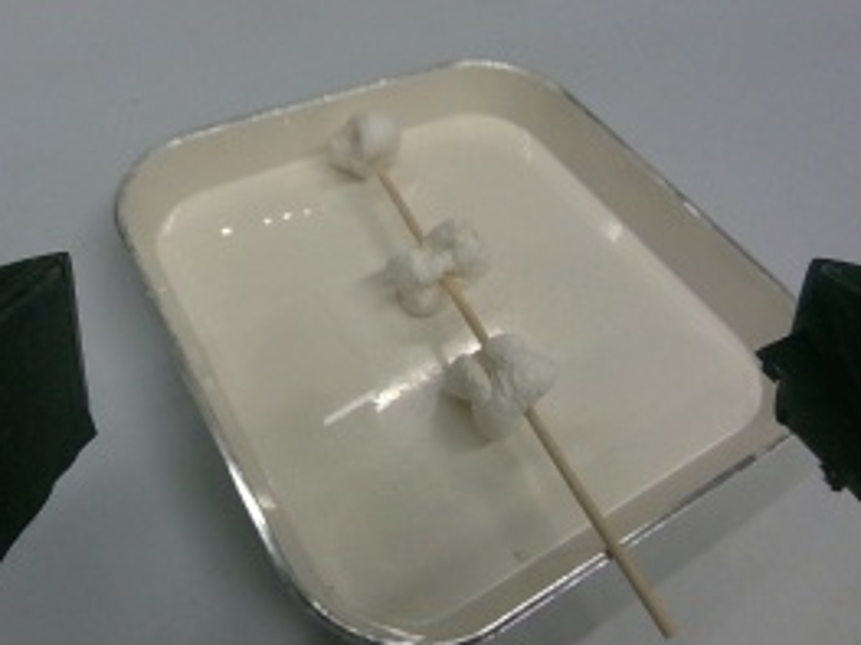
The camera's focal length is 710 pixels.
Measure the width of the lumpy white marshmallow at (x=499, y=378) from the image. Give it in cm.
2.0 centimetres wide.
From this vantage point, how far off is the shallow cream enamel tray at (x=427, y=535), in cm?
Maybe 15.7 centimetres.
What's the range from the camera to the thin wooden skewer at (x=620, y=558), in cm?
Roughly 14.7 centimetres.
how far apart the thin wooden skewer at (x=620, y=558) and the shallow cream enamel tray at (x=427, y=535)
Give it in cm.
Just about 4.1 centimetres.
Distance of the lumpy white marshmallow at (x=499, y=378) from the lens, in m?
Roughly 0.177 metres.
